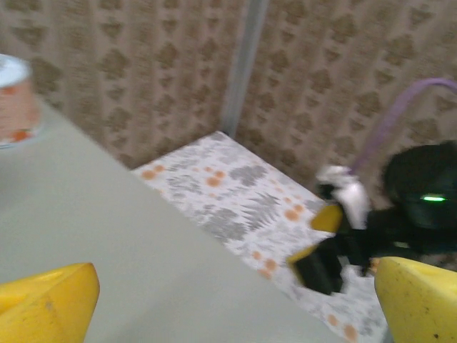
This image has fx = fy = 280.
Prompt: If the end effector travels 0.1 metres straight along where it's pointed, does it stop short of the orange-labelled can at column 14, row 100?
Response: yes

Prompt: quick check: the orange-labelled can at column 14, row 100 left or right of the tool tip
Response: Horizontally, the orange-labelled can at column 14, row 100 is offset from the gripper to the left.

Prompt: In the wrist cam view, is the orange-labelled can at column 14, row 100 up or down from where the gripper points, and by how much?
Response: Relative to where the jaws point in the wrist view, the orange-labelled can at column 14, row 100 is 0.020 metres up.

